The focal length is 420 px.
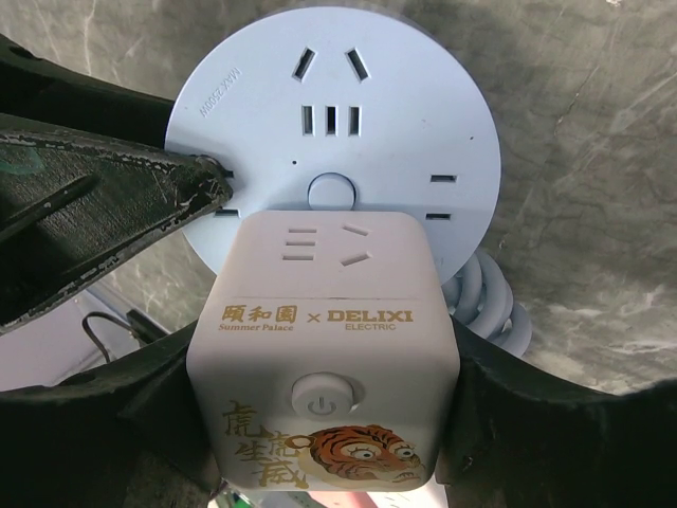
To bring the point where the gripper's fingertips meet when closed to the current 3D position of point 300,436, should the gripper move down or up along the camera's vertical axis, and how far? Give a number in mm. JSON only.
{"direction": "down", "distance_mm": 23}

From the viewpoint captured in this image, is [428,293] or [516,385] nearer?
[516,385]

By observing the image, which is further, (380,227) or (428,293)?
(380,227)

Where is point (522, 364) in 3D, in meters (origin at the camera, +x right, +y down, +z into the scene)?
(0.036, 0.023, 0.085)

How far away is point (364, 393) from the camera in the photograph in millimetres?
86

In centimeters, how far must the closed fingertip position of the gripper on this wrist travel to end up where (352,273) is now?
5.1

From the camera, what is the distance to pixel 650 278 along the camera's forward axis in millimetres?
140

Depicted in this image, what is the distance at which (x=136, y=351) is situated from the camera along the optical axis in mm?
92

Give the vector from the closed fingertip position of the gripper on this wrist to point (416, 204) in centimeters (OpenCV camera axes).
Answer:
(2.7, -3.3, -2.1)

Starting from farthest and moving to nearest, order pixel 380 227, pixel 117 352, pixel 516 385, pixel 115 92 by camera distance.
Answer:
pixel 117 352 → pixel 115 92 → pixel 380 227 → pixel 516 385

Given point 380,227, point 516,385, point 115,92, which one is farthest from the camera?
point 115,92

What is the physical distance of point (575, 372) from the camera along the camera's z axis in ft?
0.591

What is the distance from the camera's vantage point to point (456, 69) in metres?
0.109

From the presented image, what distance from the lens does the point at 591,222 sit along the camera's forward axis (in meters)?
0.141

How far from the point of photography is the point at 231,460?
9.7 cm

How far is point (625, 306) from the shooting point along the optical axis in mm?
150

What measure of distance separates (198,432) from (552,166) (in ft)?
0.429

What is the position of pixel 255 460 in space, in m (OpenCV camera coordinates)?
(-0.021, 0.049, 0.097)

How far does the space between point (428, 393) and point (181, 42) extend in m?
0.205

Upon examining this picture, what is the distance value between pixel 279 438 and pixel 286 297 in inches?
1.24

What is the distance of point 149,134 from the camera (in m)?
0.142

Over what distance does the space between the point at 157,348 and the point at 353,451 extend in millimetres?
50

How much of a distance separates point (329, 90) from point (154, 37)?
0.506 ft

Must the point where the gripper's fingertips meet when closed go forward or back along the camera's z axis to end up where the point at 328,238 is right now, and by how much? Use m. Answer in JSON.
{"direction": "back", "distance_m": 0.037}

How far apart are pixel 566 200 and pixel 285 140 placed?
96 millimetres

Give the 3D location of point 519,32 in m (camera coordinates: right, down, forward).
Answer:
(0.051, -0.065, 0.122)

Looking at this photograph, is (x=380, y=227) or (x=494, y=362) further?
(x=380, y=227)
